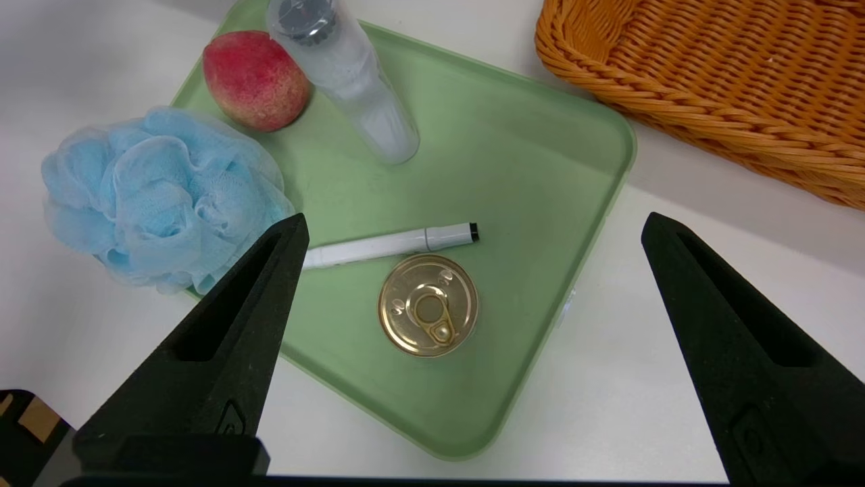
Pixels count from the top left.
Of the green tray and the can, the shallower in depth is the can.
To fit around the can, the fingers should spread 7 centimetres.
